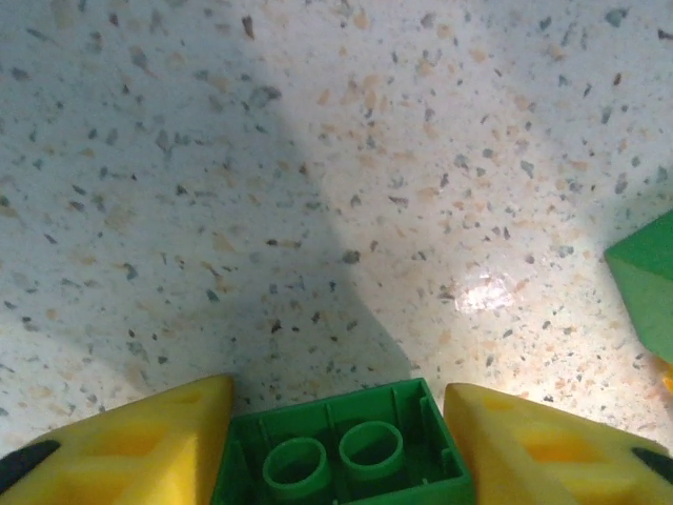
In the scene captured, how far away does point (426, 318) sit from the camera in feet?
0.313

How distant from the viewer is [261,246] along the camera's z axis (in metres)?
0.085

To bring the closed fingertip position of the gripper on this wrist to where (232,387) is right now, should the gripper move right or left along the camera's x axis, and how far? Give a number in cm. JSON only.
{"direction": "left", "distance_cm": 2.4}

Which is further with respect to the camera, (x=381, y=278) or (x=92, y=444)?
(x=381, y=278)

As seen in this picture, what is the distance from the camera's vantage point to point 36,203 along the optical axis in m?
0.078

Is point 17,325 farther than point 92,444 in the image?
Yes

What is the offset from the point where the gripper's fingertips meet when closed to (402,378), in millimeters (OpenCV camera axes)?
(15, -4, 6)

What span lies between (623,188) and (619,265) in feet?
0.057

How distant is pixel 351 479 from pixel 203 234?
56mm

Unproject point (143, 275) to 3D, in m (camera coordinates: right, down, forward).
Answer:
(-0.040, 0.005, 0.084)

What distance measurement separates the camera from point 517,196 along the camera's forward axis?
89 millimetres

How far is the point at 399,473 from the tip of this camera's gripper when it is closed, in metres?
0.020

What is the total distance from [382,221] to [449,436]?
0.146ft

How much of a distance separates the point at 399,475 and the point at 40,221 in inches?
3.35

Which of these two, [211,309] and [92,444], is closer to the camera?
[92,444]

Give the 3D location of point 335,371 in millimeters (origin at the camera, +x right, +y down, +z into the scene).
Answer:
(0, 28, 97)

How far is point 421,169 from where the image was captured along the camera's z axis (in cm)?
8.5

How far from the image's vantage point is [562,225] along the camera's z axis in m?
0.092

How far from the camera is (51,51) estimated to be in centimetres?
7.0

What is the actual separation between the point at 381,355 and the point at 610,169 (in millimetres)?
66

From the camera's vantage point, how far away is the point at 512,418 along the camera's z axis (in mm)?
71

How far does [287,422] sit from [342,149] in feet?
0.193

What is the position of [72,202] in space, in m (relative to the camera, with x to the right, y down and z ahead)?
(-0.051, -0.010, 0.078)

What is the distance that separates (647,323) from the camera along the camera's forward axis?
9.6cm
